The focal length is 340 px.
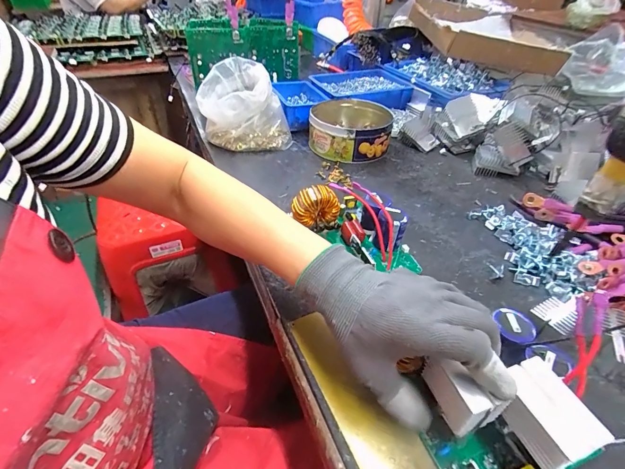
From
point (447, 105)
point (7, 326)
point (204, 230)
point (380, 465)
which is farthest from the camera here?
point (447, 105)

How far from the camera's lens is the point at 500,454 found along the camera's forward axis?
25.2 centimetres

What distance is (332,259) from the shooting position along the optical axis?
0.936 feet

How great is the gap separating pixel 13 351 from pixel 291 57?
0.813 meters

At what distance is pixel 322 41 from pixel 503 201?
0.911 m

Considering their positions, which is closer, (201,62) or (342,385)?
(342,385)

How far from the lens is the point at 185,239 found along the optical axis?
2.989 ft

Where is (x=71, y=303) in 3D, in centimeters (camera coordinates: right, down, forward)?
(-16.0, 4.6, 22.7)

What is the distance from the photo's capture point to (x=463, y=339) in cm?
20.9

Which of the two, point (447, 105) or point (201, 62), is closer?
point (447, 105)

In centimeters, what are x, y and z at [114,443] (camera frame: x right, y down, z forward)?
(-16.0, 16.9, 27.6)

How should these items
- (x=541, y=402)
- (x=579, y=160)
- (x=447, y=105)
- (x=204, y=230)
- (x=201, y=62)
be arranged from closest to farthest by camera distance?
(x=541, y=402) < (x=204, y=230) < (x=579, y=160) < (x=447, y=105) < (x=201, y=62)

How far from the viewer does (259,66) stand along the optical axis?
655 mm

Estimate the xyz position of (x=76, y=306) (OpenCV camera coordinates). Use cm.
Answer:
(-15.9, 4.8, 23.0)

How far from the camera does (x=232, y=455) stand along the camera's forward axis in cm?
39.5

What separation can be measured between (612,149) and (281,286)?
297 millimetres

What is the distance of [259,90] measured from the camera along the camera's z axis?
1.973 ft

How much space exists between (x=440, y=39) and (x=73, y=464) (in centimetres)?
89.3

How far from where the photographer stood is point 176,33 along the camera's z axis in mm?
1165

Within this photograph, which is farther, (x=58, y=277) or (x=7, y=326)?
(x=58, y=277)

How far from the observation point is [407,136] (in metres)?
0.660

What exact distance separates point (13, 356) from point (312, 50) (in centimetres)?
126.6

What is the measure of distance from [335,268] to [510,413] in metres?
0.154
